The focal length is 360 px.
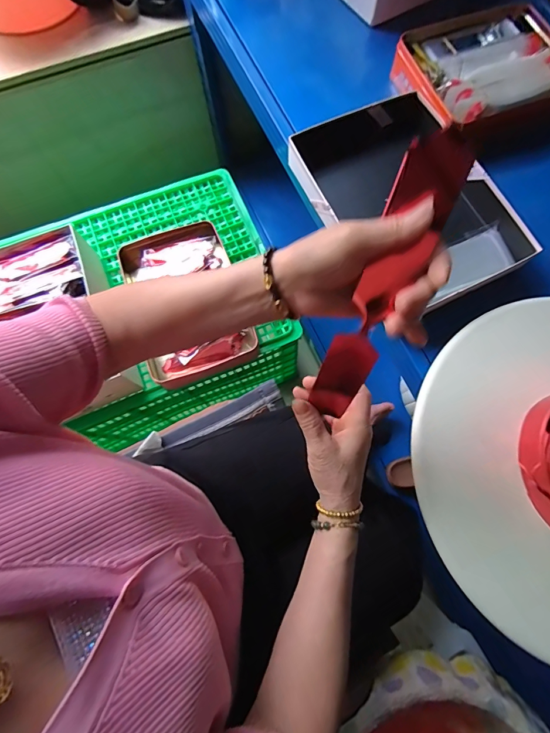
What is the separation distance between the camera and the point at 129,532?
0.855 ft

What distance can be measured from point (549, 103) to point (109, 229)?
84.5 cm

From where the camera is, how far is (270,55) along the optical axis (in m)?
0.813

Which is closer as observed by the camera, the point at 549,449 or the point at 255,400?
the point at 549,449

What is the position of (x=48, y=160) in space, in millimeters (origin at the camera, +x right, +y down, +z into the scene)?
(-715, -661, 1153)

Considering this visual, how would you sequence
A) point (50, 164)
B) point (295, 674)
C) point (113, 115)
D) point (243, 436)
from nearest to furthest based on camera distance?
point (295, 674) → point (243, 436) → point (113, 115) → point (50, 164)

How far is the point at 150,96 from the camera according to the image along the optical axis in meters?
1.004

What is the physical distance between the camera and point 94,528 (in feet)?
0.808

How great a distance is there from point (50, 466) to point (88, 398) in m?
0.082

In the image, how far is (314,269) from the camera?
0.244 metres

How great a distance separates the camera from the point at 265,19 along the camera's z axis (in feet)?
2.438

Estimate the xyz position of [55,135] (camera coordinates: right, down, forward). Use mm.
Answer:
(-635, -680, 1050)

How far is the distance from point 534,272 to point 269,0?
2.563 ft

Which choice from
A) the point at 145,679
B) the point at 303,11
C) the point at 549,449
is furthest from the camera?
the point at 303,11

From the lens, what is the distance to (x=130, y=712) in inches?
8.04

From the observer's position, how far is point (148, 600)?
242 mm

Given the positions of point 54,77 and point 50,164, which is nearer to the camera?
point 54,77

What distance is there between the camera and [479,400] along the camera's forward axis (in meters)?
0.424

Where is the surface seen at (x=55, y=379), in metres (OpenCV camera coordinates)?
(-0.168, 0.008, 0.290)

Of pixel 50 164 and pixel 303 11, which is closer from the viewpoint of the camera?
pixel 303 11

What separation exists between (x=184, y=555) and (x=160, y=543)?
2.5 centimetres

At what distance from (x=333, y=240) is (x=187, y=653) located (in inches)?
10.88

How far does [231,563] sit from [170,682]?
0.505 feet
